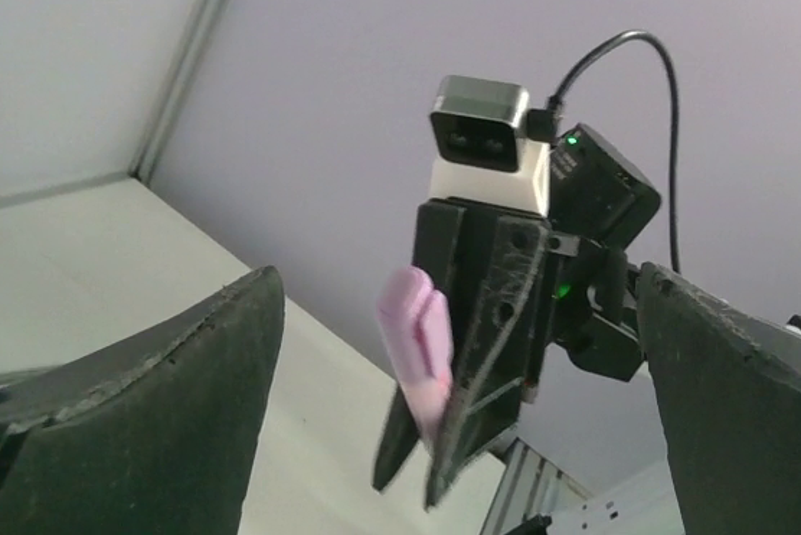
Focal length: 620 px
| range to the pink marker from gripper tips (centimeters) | 5 |
